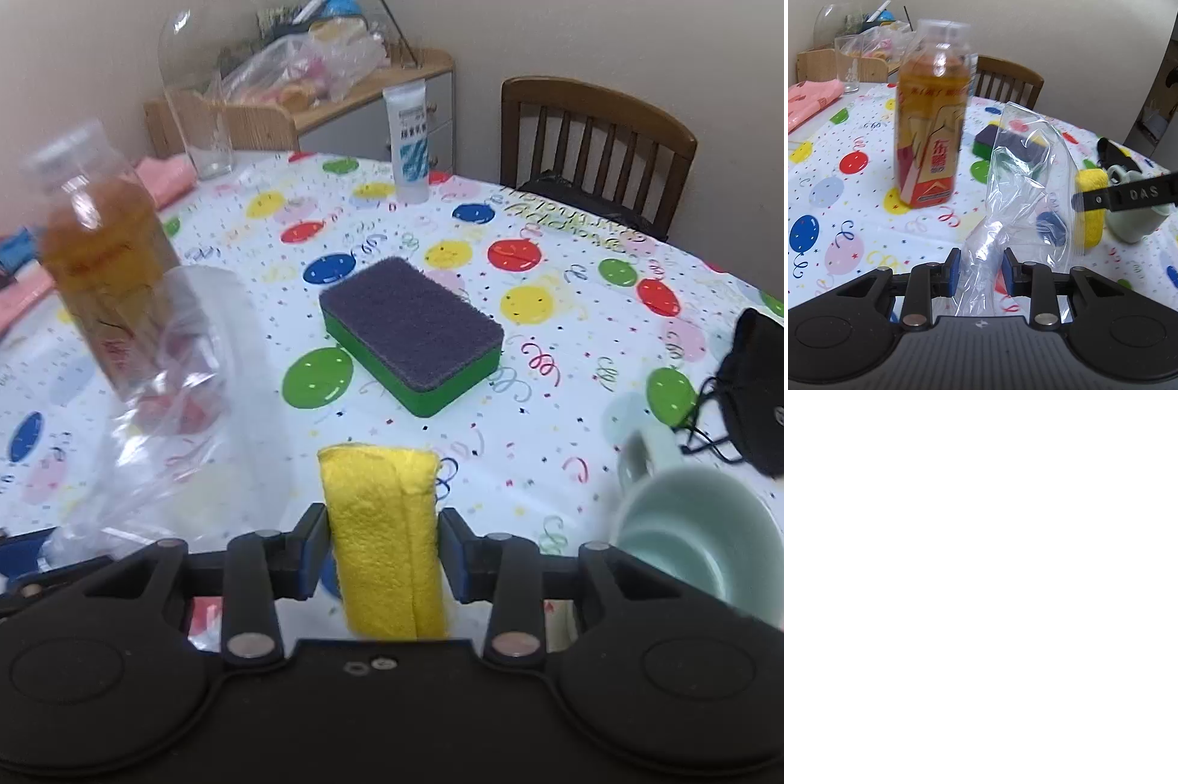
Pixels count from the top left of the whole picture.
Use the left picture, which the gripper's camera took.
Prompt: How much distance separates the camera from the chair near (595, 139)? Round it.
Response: 83 cm

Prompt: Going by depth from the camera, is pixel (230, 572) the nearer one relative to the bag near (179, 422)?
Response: Yep

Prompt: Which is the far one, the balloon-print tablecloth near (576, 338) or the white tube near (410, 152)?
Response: The white tube

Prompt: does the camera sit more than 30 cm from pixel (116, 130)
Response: Yep

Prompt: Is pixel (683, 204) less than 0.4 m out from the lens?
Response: Nope

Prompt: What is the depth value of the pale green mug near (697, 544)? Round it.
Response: 16 cm

